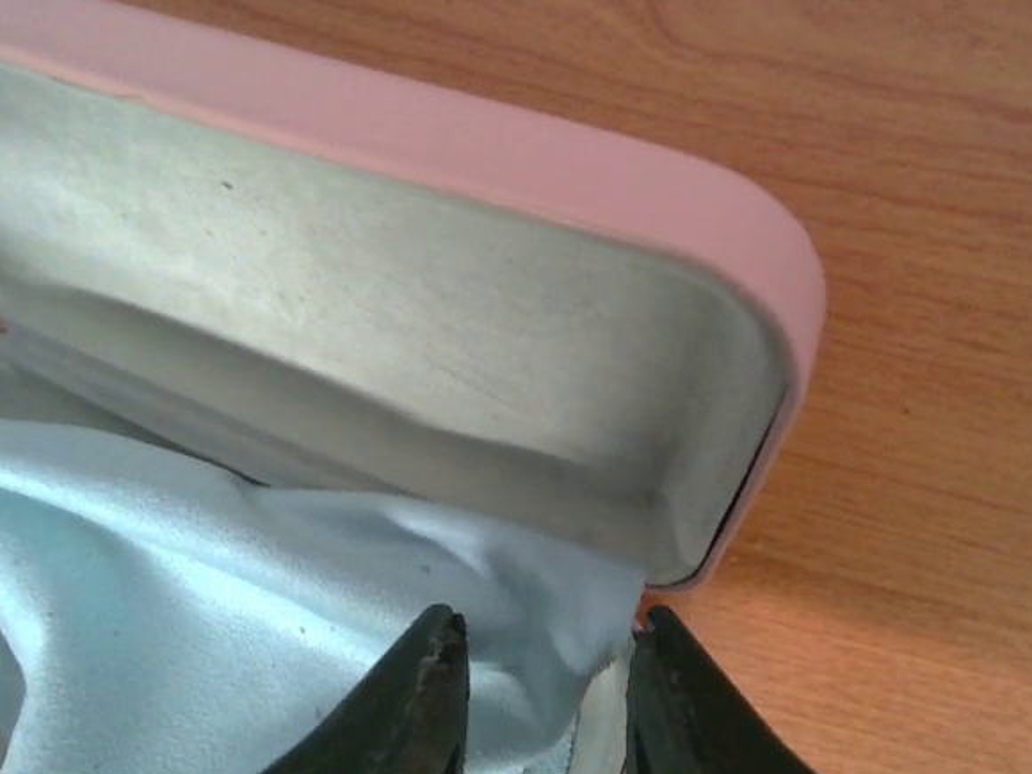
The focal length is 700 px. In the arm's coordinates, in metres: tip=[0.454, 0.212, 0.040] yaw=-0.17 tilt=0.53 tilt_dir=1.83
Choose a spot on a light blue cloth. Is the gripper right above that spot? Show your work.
Light blue cloth: pixel (175, 612)
Going straight down, the gripper lands at: (557, 623)
Offset right in the picture ~ -0.066 m
Offset up in the picture ~ -0.003 m
Picture right, in the arm's axes = (cos(yaw), sin(yaw)) = (cos(-0.17), sin(-0.17)) = (0.986, -0.169)
Picture up, in the arm's axes = (-sin(yaw), cos(yaw)) = (0.169, 0.986)
Move = offset right * picture right + offset up * picture up = -0.066 * (0.986, -0.169) + (-0.003) * (0.169, 0.986) = (-0.066, 0.008) m
Target = tip + move = (0.454, 0.212) + (-0.066, 0.008) = (0.388, 0.220) m
Length of the move = sqrt((-0.066)**2 + 0.008**2) = 0.066 m
Lined up (within 0.02 m)? 0.066 >= 0.02, so no
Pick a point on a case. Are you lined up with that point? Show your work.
Case: pixel (321, 273)
Going straight down, the gripper lands at: (557, 623)
Offset right in the picture ~ -0.040 m
Offset up in the picture ~ 0.053 m
Picture right, in the arm's axes = (cos(yaw), sin(yaw)) = (cos(-0.17), sin(-0.17)) = (0.986, -0.169)
Picture up, in the arm's axes = (-sin(yaw), cos(yaw)) = (0.169, 0.986)
Move = offset right * picture right + offset up * picture up = -0.040 * (0.986, -0.169) + 0.053 * (0.169, 0.986) = (-0.030, 0.059) m
Target = tip + move = (0.454, 0.212) + (-0.030, 0.059) = (0.424, 0.271) m
Length of the move = sqrt((-0.030)**2 + 0.059**2) = 0.066 m
Lined up (within 0.02 m)? 0.066 >= 0.02, so no
